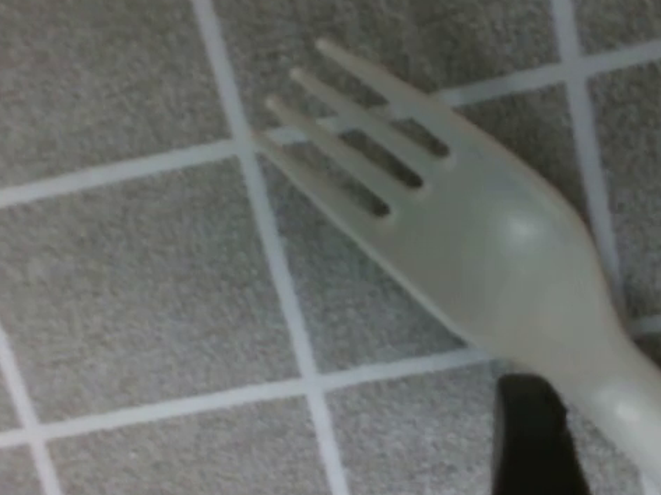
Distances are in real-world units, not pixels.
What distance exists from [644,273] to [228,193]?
0.067m

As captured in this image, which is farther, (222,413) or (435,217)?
(222,413)

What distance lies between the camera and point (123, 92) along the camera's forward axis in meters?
0.134

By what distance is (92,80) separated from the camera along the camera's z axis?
0.439ft

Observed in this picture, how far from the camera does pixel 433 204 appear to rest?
125 millimetres

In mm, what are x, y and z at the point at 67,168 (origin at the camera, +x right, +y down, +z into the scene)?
(-42, -13, 139)

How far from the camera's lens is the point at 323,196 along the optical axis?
0.438 ft

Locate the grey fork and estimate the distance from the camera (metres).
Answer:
(485,241), 0.124 metres

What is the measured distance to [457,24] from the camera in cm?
12.4

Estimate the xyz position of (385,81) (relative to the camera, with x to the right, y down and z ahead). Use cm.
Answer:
(0.8, -2.5, 12.8)

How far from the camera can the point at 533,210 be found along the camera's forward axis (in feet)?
0.400

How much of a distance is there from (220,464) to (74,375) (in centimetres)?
2.9

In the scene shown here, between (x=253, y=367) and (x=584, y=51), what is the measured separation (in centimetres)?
7.4

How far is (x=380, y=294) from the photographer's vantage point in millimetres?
138

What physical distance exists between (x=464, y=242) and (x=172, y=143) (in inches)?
1.92

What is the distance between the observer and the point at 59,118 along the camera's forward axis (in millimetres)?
136

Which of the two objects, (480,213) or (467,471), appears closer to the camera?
(480,213)
